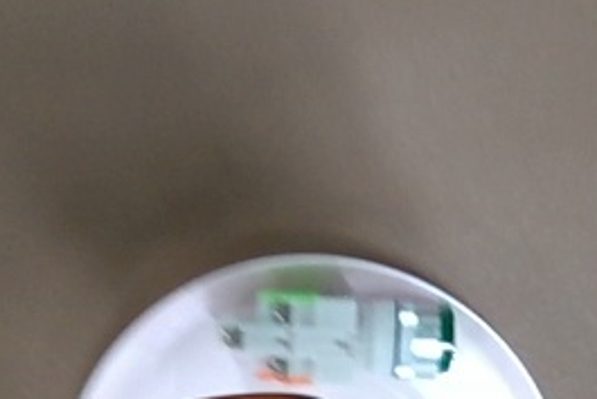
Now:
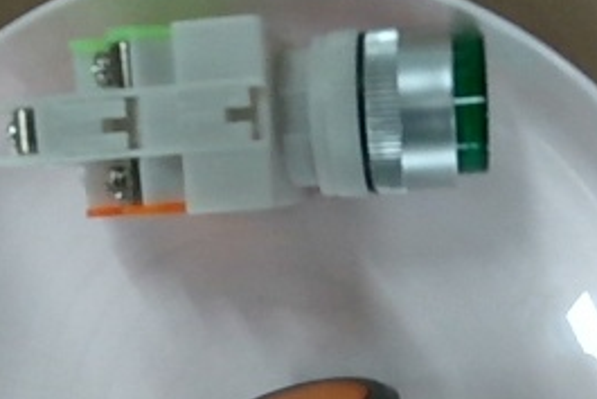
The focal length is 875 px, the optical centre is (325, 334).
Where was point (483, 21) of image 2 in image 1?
[455, 308]
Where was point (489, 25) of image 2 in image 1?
[459, 310]
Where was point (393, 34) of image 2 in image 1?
[414, 312]
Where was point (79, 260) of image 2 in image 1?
[221, 387]
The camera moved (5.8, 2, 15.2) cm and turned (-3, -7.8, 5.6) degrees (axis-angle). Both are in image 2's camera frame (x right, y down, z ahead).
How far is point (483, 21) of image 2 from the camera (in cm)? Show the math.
Match in image 1: (455, 308)
Lens distortion: small
Corrected for the turn = (455, 308) rotated by (3, 7.8, -5.6) degrees = (575, 242)
Parallax in y = 242 − 21 = 221 px
Pixels from centre = 242 − 334 = -92 px
Depth = (focal length × move down − pixels from centre × move ahead) ÷ parallax = (875 × 2 − (-92) × 15.2) ÷ 221 = (1750 − (-1398.4)) ÷ 221 = 3148.4 ÷ 221 = 14.2 cm
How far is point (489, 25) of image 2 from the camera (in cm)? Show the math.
Match in image 1: (459, 310)
Lens distortion: small
Corrected for the turn = (459, 310) rotated by (3, 7.8, -5.6) degrees = (579, 243)
Parallax in y = 243 − 25 = 218 px
Pixels from centre = 243 − 334 = -91 px
Depth = (focal length × move down − pixels from centre × move ahead) ÷ parallax = (875 × 2 − (-91) × 15.2) ÷ 218 = (1750 − (-1383.2)) ÷ 218 = 3133.2 ÷ 218 = 14.4 cm
